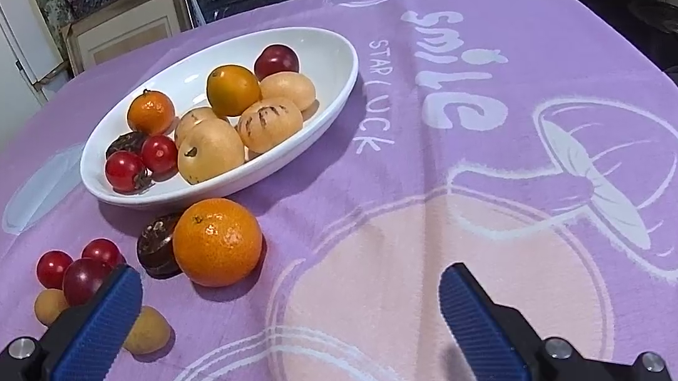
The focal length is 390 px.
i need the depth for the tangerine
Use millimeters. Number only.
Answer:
182
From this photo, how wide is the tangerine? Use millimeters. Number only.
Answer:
47
